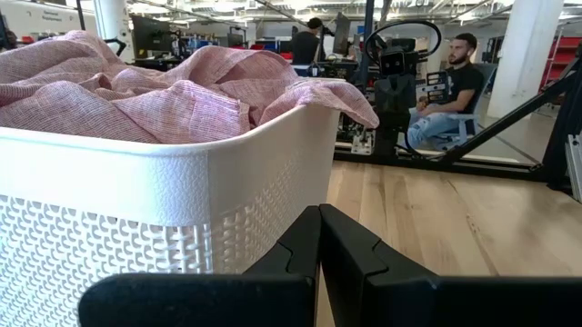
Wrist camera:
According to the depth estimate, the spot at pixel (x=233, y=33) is 448.6 cm from the camera.
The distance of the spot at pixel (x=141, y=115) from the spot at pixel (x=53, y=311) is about 9.3 cm.
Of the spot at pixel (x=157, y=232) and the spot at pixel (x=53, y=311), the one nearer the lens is the spot at pixel (x=157, y=232).
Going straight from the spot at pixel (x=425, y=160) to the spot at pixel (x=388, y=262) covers 72.0 cm.
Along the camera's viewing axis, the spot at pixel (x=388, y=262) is 6.3 cm out.
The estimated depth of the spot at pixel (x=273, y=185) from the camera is 12.1 cm.
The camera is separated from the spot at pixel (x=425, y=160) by 71.6 cm.
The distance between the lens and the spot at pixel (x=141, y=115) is 15.2 cm.
